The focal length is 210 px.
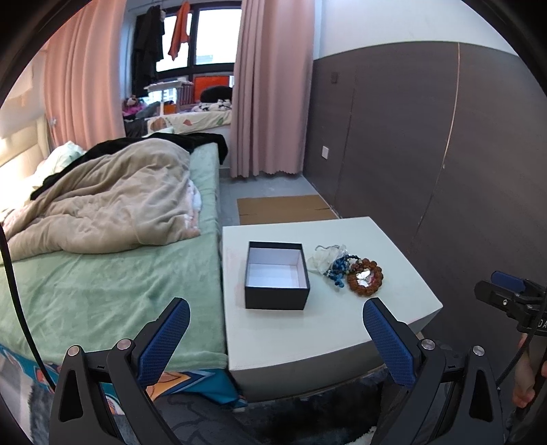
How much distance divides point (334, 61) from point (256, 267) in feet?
5.225

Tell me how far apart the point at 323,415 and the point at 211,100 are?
2317mm

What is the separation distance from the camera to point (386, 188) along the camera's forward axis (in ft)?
3.130

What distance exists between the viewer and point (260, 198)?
1642 millimetres

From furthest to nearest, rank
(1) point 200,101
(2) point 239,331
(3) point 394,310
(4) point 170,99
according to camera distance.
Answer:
(4) point 170,99 → (1) point 200,101 → (3) point 394,310 → (2) point 239,331

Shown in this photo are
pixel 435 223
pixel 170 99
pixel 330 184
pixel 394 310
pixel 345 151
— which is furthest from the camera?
pixel 170 99

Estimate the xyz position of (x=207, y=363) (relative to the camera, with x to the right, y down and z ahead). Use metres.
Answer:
(-0.103, 0.190, 0.266)

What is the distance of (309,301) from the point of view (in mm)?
373

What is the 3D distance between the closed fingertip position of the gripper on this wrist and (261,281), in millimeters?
280

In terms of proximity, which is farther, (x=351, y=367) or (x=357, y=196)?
(x=357, y=196)

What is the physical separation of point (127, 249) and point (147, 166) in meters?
0.370

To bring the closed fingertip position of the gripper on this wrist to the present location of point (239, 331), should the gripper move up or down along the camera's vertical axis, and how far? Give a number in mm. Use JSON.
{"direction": "down", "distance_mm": 117}

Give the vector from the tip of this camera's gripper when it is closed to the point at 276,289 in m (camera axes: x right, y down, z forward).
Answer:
(0.002, 0.046, 0.190)

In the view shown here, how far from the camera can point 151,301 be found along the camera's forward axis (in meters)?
0.335

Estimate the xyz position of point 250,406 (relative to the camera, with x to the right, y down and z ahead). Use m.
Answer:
(-0.079, 0.544, 0.519)

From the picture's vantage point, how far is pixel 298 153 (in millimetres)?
1831

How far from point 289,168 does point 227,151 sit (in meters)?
0.664

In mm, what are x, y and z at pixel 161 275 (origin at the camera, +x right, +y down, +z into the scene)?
(-240, 78, 394)

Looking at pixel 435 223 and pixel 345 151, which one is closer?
pixel 435 223

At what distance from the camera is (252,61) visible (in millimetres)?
1220

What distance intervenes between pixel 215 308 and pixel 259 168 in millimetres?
1732

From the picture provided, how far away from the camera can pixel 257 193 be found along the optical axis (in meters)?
1.712

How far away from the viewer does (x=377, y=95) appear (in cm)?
84.1

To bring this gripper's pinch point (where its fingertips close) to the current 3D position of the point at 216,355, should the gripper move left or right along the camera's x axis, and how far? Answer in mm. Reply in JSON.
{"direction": "left", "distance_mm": 91}

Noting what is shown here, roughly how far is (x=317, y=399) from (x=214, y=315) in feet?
1.681

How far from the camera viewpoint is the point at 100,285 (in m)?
0.338

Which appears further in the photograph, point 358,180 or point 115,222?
point 358,180
